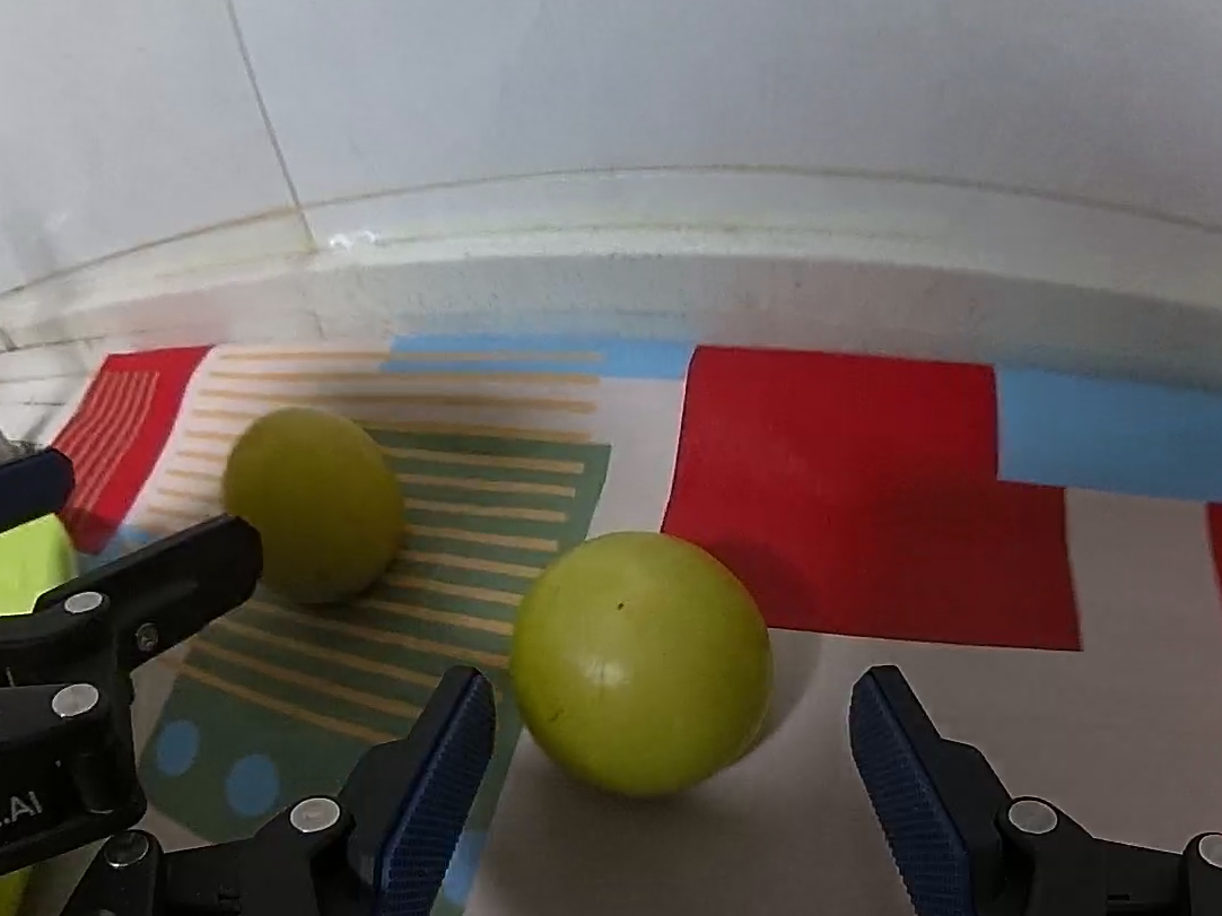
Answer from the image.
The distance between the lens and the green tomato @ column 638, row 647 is 108 mm.
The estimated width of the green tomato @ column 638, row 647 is 45 mm.
